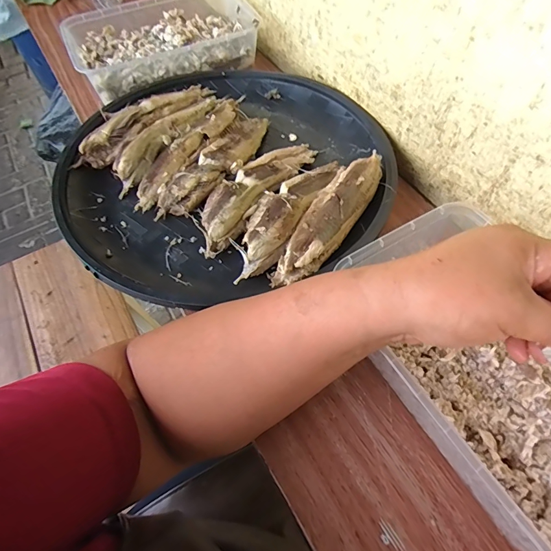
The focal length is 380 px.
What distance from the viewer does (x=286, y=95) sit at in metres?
0.529

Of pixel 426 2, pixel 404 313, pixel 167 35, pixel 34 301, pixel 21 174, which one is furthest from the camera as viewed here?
pixel 21 174

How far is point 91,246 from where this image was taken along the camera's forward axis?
37.9cm

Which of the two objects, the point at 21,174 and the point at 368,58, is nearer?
the point at 368,58

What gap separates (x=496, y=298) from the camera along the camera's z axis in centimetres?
20.3

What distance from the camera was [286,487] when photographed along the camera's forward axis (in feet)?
0.995

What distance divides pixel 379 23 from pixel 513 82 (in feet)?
0.543

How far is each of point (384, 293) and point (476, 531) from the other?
21.0 cm

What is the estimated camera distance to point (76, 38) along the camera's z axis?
1.801 feet

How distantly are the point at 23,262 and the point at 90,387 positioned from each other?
66.2 cm

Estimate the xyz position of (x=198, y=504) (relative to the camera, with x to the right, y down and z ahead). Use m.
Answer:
(-0.090, 0.270, 0.452)

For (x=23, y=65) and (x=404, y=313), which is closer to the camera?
(x=404, y=313)

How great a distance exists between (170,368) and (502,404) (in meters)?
0.247

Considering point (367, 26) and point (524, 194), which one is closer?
point (524, 194)

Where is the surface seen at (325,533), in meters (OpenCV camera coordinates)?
(0.037, 0.193, 0.287)

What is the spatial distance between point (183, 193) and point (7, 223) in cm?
137.1

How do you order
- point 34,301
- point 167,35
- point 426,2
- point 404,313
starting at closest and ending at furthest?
1. point 404,313
2. point 426,2
3. point 167,35
4. point 34,301

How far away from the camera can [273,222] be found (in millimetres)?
368

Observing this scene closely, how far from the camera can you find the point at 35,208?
1452 mm

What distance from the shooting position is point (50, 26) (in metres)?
0.716

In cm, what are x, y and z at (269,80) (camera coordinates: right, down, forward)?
(-0.9, -27.1, 53.5)

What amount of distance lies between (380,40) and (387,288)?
32.8 centimetres

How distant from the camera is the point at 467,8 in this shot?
0.320m
